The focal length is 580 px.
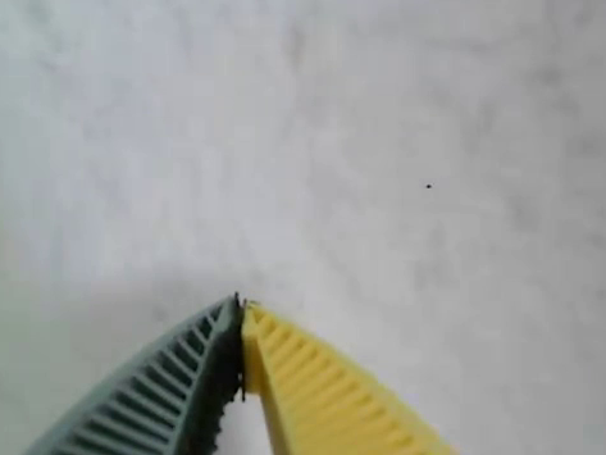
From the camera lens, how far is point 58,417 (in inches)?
5.61

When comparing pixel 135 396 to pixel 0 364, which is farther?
pixel 0 364

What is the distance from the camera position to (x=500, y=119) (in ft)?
0.49

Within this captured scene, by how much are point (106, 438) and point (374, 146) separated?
9.5 centimetres

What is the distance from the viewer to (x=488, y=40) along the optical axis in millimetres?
152

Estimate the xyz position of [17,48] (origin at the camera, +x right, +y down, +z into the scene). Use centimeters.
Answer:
(-8.1, -5.1, 15.9)

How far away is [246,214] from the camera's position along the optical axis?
0.486 feet

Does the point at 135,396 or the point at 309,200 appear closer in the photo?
the point at 135,396

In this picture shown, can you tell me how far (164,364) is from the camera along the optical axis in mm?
105

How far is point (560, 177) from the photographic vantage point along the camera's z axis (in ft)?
0.48

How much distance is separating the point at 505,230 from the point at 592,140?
0.104 feet

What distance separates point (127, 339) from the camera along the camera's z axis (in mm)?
145

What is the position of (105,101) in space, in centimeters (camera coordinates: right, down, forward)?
(-5.4, -3.4, 15.5)

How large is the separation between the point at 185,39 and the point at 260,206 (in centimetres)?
5.2

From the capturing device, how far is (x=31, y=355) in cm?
14.5

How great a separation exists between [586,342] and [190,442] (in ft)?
0.32

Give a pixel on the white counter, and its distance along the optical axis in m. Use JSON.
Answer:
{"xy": [379, 85], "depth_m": 0.152}
